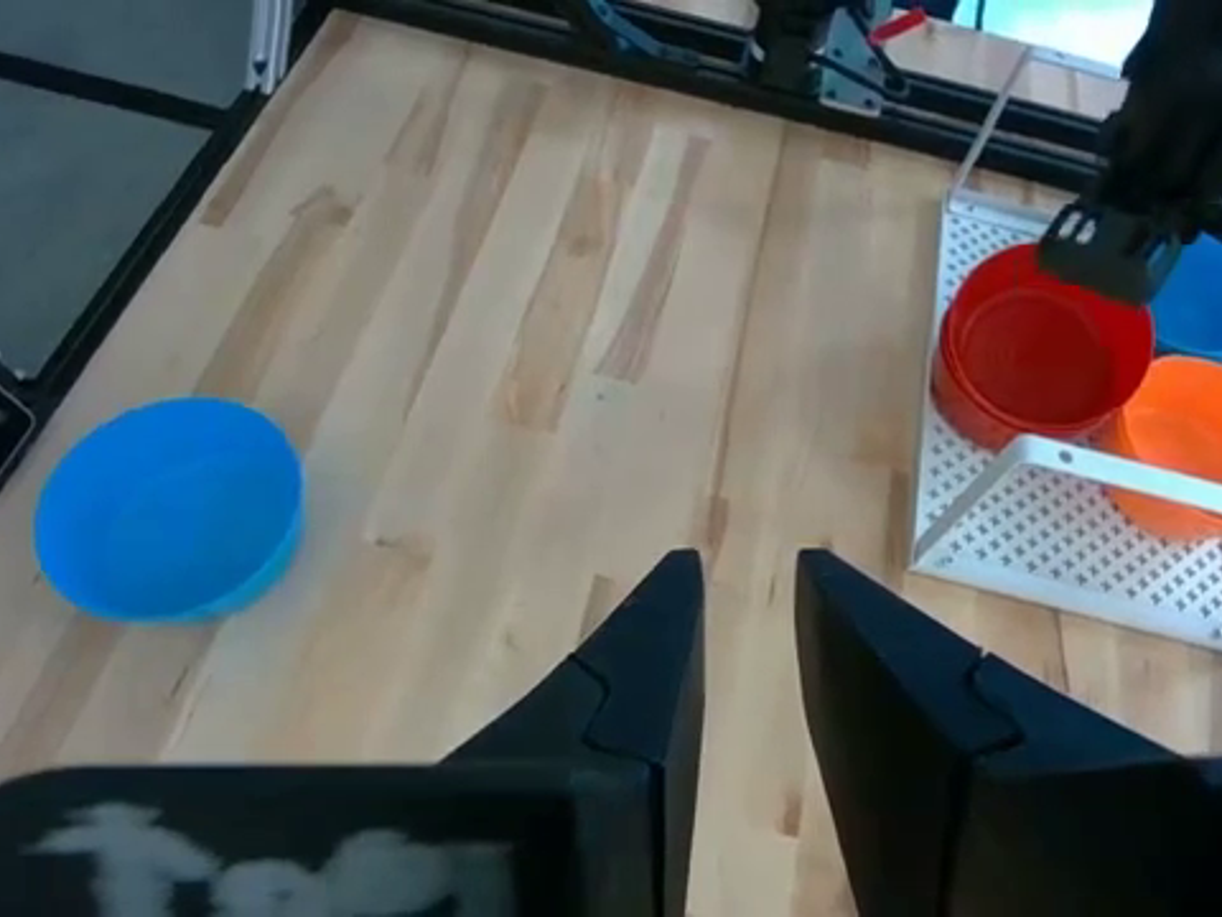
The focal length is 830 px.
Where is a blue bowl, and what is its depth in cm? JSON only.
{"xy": [169, 508], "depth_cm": 44.1}
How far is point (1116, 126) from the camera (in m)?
0.390
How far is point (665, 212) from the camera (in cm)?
60.0
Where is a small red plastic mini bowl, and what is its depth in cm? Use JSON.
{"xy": [1039, 368], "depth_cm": 55.4}
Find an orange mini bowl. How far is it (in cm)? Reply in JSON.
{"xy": [1197, 424], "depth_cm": 54.8}
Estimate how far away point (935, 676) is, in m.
0.073
